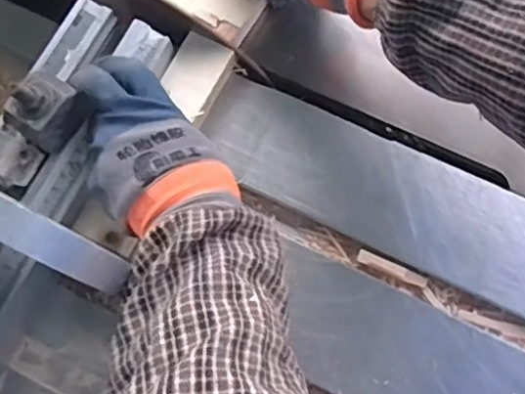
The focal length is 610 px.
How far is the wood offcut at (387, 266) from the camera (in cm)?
46.6
